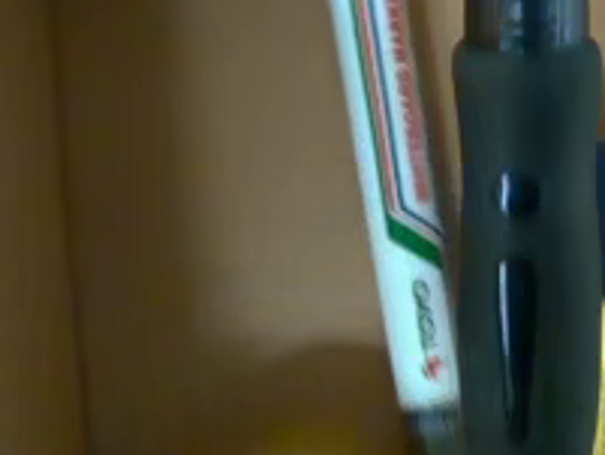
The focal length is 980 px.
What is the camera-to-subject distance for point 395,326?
207mm

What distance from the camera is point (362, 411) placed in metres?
0.214

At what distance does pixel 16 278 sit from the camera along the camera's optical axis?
0.189 m

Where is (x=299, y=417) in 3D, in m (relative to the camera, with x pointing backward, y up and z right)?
(-0.215, -0.041, 0.000)

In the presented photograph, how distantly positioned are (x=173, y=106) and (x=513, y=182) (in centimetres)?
14.9

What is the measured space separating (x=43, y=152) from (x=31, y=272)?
2.5 cm

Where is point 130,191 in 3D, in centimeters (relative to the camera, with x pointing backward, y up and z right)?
(-21.5, 0.7, -3.4)

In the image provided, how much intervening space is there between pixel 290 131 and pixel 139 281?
0.144ft

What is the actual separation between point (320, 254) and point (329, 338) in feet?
0.060

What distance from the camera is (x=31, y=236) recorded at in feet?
0.650

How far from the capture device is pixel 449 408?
0.205m

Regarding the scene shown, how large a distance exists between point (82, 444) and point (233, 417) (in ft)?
0.098

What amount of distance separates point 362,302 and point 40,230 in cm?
6.4

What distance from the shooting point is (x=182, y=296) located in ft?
0.709

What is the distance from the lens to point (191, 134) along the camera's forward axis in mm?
214

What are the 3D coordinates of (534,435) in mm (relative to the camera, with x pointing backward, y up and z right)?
(-77, -17, 19)

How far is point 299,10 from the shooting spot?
8.30 inches

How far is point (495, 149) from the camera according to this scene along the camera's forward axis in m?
0.073
